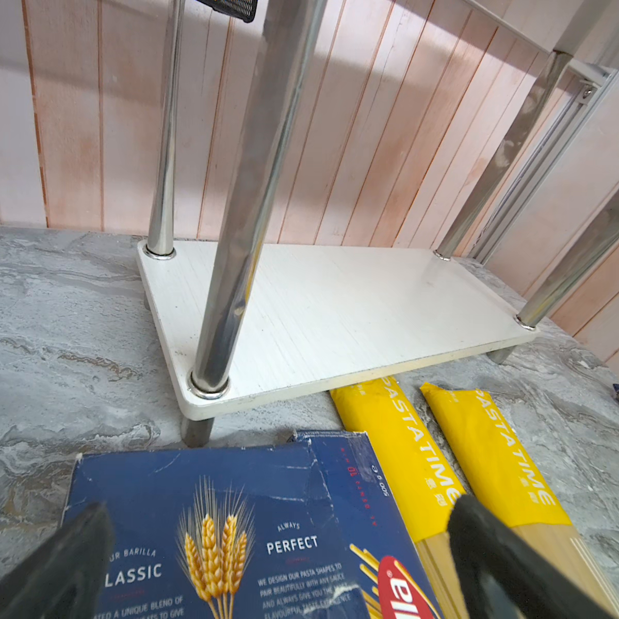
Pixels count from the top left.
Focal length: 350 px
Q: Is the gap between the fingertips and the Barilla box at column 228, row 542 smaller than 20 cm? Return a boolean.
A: True
